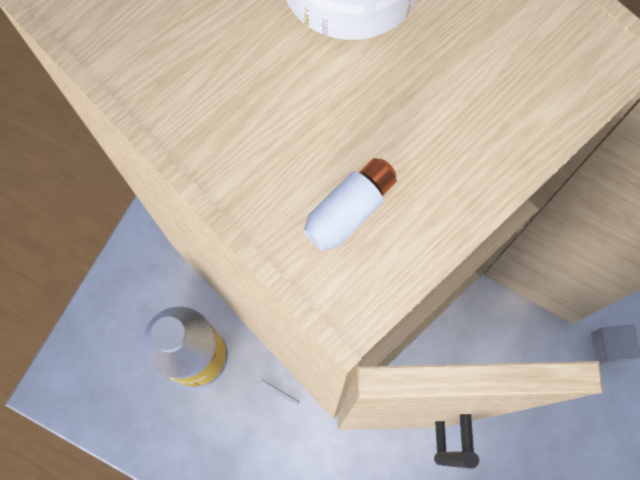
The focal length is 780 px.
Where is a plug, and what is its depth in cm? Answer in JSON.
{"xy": [349, 204], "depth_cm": 35.2}
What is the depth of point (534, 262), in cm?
74.8
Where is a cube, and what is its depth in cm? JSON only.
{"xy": [615, 344], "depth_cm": 81.4}
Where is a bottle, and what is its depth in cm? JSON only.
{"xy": [184, 347], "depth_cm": 70.3}
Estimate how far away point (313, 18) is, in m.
0.382
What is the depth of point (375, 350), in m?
0.597
